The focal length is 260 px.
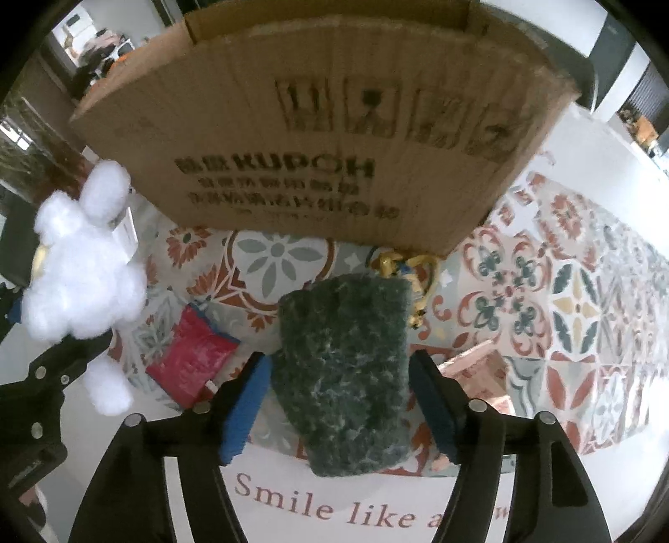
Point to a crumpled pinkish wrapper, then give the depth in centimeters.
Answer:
[480,366], 14.3 centimeters

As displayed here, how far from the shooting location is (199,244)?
0.20 metres

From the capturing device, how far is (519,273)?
0.571 ft

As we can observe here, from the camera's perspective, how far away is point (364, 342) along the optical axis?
0.13m

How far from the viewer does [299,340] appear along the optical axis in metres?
0.13

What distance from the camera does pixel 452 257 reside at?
0.594ft

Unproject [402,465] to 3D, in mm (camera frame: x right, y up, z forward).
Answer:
(46, -128, 150)

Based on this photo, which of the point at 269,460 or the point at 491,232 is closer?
the point at 269,460

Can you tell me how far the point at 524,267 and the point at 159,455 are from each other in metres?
0.25

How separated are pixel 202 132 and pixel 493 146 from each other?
0.11m

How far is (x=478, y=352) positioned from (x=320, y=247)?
0.14 meters

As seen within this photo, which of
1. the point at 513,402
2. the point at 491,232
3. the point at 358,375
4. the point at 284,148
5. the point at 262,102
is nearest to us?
the point at 262,102

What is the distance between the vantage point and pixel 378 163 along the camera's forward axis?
0.09 metres

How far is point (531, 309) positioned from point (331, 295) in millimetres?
165

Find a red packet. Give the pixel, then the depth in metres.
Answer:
(188,359), 0.161 metres

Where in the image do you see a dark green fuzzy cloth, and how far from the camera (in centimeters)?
(347, 376), 13.0 centimeters

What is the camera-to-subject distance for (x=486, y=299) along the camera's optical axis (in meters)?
0.17

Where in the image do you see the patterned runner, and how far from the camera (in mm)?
(543, 293), 169 mm

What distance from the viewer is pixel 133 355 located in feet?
0.60

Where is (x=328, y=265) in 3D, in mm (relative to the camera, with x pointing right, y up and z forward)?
(-7, 16, 187)

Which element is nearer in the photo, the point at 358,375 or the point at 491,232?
the point at 358,375
